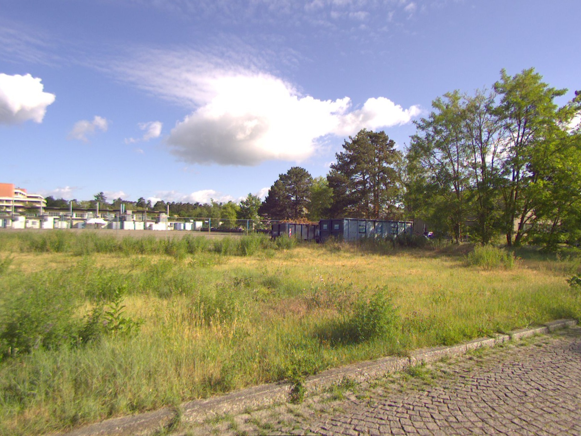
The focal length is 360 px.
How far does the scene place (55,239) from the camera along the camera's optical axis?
14753 mm

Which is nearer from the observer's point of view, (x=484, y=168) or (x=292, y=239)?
(x=292, y=239)

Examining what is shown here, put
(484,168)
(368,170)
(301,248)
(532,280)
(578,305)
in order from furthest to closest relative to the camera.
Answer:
(368,170) → (484,168) → (301,248) → (532,280) → (578,305)

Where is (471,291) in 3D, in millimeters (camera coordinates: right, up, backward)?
(3728, -1459, -7324)

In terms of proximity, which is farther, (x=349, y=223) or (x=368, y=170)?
(x=368, y=170)

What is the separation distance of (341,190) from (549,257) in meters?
46.8

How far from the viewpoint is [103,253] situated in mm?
13746

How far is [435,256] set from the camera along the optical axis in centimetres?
1563

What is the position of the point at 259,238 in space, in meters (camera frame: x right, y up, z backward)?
(-1.58, -1.00, -18.27)

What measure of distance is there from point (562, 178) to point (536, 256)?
4.33 meters

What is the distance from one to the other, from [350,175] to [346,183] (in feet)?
8.25

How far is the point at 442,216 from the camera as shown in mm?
20925

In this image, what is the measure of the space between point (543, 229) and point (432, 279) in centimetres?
1361

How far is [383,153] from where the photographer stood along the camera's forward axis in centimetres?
6357

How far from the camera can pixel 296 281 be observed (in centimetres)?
838

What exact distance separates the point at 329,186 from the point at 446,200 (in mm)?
53754

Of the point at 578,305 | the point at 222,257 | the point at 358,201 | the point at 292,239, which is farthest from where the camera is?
the point at 358,201

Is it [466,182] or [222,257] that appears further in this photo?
[466,182]

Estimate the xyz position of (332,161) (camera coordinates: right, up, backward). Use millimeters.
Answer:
(7586, 9725, -63948)

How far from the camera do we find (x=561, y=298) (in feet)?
23.3

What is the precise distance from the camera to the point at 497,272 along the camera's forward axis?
35.6ft

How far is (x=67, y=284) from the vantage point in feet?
22.2

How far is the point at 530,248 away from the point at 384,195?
3905cm
